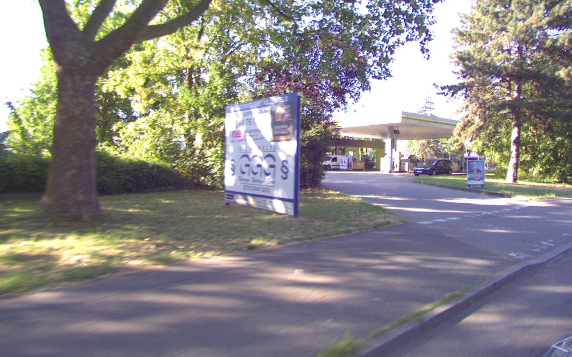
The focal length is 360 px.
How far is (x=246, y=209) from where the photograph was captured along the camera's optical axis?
390 inches

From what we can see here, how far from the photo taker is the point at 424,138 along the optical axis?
59.8 m

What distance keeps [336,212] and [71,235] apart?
6133 millimetres

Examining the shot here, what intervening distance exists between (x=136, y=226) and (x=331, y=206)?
214 inches

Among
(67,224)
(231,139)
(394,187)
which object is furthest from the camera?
(394,187)

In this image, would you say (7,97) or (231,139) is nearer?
(231,139)

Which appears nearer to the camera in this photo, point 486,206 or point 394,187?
point 486,206

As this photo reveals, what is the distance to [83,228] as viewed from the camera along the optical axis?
22.1 ft

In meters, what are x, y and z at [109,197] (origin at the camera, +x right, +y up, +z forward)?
(-6.28, -0.63, 12.64)

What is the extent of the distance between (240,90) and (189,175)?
14.5 ft

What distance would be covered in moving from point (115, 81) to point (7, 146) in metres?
5.01

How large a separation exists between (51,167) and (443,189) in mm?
17162

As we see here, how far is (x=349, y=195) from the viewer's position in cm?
1310

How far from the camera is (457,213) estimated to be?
1075 cm

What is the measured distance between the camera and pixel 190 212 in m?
9.54

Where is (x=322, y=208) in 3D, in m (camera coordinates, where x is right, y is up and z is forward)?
(1.00, -0.80, 10.15)

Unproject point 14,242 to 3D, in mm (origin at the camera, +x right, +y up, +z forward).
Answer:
(-4352, -985, 5655)

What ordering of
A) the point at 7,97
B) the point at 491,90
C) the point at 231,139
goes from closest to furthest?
the point at 231,139, the point at 7,97, the point at 491,90

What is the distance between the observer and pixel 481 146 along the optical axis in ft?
99.8

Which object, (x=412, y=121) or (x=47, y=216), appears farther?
(x=412, y=121)

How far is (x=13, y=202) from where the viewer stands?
36.0ft

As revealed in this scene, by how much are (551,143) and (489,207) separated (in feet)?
63.9

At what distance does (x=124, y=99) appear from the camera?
835 inches
